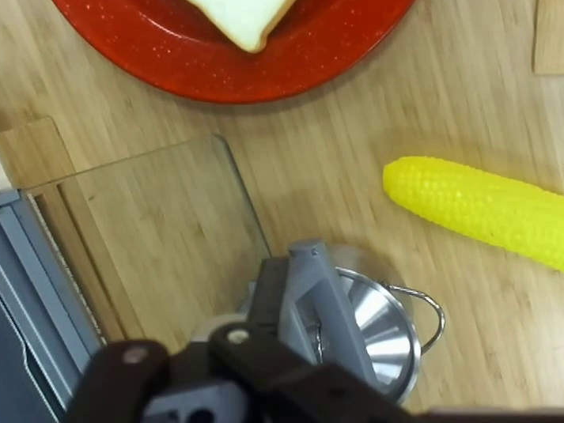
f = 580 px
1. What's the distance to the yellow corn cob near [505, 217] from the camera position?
The yellow corn cob near [505, 217] sits about 33.7 centimetres away.
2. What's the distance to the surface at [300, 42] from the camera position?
The surface at [300, 42] sits about 35.4 centimetres away.
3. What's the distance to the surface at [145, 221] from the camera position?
The surface at [145, 221] sits about 44.0 centimetres away.
